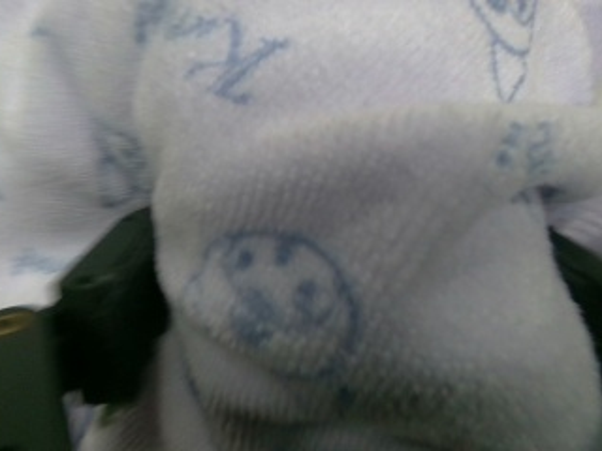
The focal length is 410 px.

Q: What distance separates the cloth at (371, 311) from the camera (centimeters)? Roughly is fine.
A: approximately 7 cm
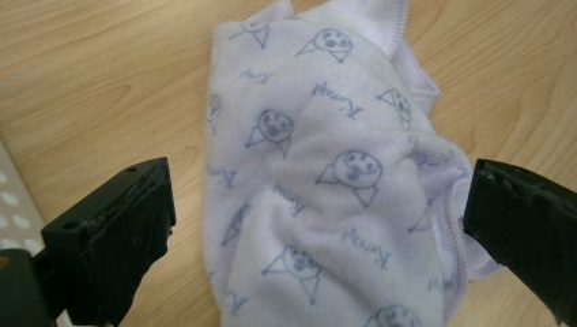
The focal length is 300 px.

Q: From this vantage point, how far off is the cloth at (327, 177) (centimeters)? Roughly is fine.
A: approximately 13 cm
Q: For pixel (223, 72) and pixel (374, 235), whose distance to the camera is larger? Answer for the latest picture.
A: pixel (223, 72)
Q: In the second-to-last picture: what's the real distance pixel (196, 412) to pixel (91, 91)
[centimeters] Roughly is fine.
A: approximately 7 cm
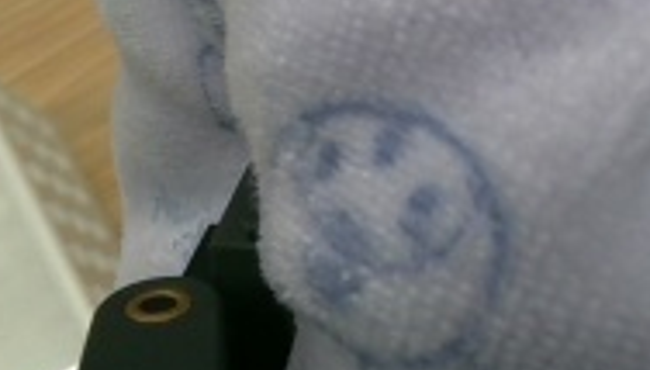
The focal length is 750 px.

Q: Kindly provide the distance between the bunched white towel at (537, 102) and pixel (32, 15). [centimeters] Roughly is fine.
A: approximately 30 cm
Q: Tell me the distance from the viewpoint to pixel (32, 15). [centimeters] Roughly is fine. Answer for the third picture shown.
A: approximately 31 cm
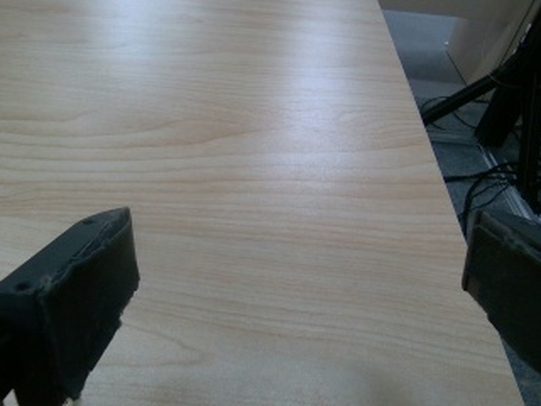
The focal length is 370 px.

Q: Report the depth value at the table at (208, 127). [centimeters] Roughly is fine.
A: approximately 21 cm
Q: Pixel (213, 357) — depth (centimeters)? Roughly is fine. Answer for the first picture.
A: approximately 7 cm
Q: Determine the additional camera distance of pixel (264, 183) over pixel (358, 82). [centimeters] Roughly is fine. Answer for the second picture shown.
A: approximately 2 cm
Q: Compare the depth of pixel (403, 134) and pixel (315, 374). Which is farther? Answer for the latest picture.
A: pixel (403, 134)
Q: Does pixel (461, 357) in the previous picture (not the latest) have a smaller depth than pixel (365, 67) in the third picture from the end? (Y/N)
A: Y
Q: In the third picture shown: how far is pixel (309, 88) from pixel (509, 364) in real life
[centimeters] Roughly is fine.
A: approximately 3 cm
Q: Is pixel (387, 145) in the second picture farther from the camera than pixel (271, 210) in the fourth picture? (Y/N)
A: N
